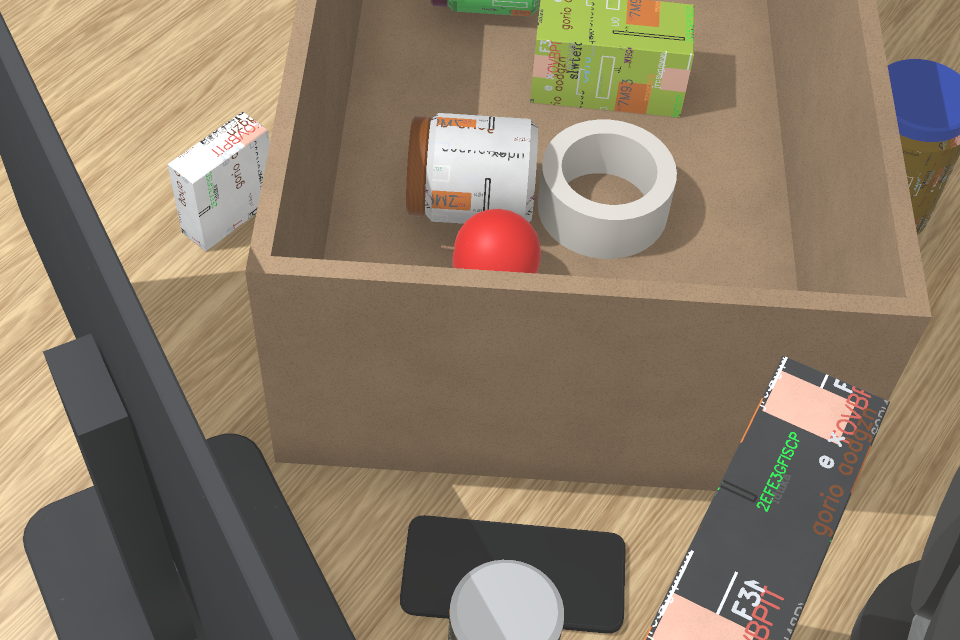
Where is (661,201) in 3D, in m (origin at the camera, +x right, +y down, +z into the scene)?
(0.141, -0.092, 1.068)

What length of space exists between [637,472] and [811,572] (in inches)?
13.62

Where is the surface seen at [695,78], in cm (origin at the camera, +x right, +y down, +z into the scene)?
(19.1, -21.4, 121.8)

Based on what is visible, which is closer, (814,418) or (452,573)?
(814,418)

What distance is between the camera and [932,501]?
3.216 ft

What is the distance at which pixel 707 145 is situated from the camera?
117.1 cm

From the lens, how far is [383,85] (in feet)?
3.93

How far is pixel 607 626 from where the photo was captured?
906mm

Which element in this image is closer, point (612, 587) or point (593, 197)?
point (612, 587)

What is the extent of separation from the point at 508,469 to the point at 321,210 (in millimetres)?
248

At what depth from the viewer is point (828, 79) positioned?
102.9 centimetres

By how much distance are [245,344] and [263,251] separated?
239mm

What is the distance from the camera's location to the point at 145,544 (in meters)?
0.77

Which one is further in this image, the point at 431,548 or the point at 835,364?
the point at 431,548

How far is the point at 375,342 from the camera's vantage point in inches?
33.47

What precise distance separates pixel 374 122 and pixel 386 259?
5.87 inches

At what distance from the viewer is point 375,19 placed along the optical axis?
49.06 inches
